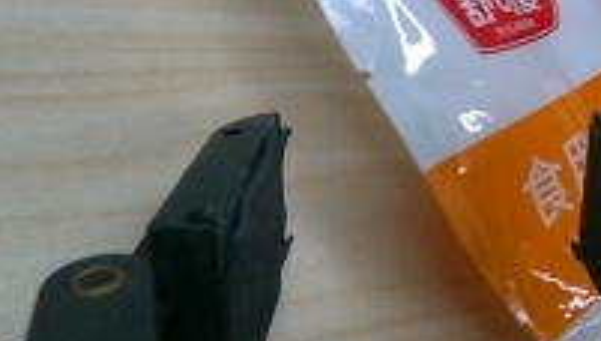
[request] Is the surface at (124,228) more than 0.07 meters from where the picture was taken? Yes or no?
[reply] yes
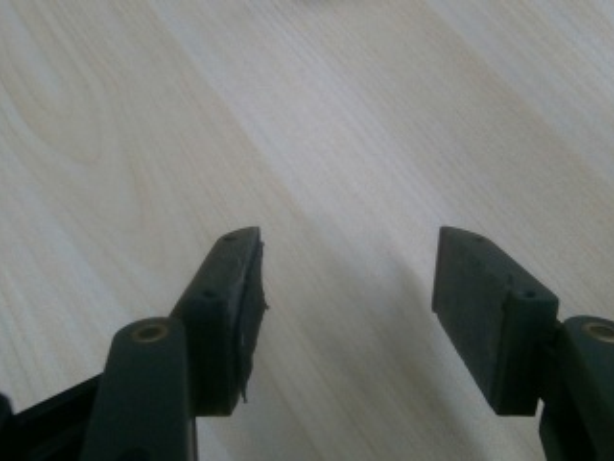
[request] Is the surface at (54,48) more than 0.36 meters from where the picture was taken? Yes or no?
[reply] no
